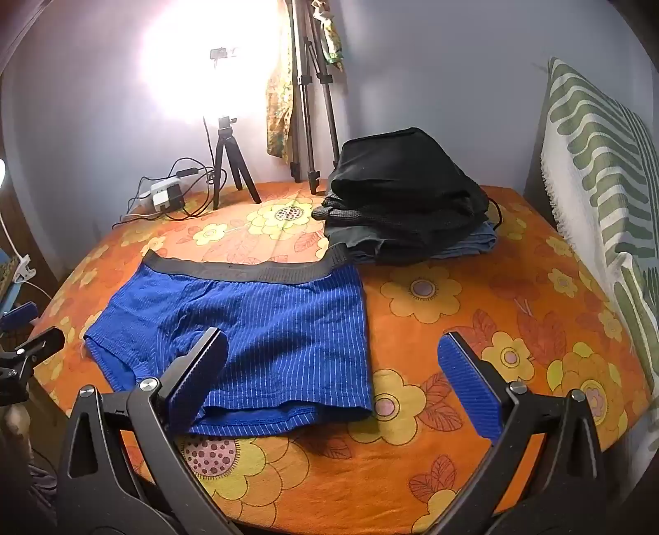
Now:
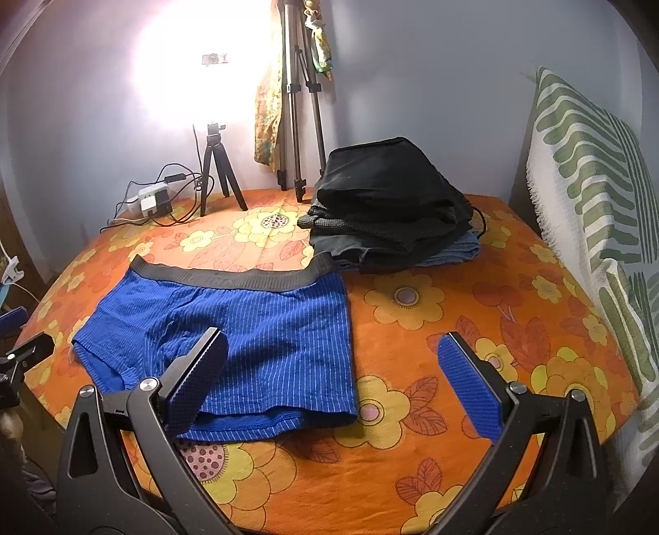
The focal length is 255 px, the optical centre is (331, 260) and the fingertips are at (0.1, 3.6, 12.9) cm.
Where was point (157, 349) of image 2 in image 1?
[170, 343]
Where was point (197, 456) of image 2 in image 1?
[209, 451]
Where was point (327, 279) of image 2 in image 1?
[342, 271]
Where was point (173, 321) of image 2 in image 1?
[186, 314]
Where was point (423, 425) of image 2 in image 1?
[438, 421]
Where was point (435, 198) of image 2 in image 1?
[451, 189]
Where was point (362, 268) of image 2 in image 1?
[378, 259]
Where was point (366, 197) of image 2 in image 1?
[381, 188]
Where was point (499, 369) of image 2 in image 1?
[515, 364]
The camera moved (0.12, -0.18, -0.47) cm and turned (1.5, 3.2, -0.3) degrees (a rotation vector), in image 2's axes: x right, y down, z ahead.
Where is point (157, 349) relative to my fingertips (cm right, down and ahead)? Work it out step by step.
In image 1: (170, 343)
Lens distortion: too large to triangulate
Depth by eye ≈ 22.9 cm
Right of the camera ≈ -20.0 cm
Down from the camera ≈ 10.3 cm
Offset = (right, down, depth) - fingertips = (-20.0, 10.3, 22.9) - (0.1, 3.6, 12.9) = (-20.1, 6.7, 10.0) cm
Between the fingers? no
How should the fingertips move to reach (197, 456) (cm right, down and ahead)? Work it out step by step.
In image 1: (209, 451)
Lens distortion: too large to triangulate
Depth by eye ≈ 14.9 cm
Right of the camera ≈ -11.7 cm
Down from the camera ≈ 17.2 cm
Offset = (right, down, depth) - fingertips = (-11.7, 17.2, 14.9) - (0.1, 3.6, 12.9) = (-11.8, 13.6, 2.0) cm
Between the fingers? no
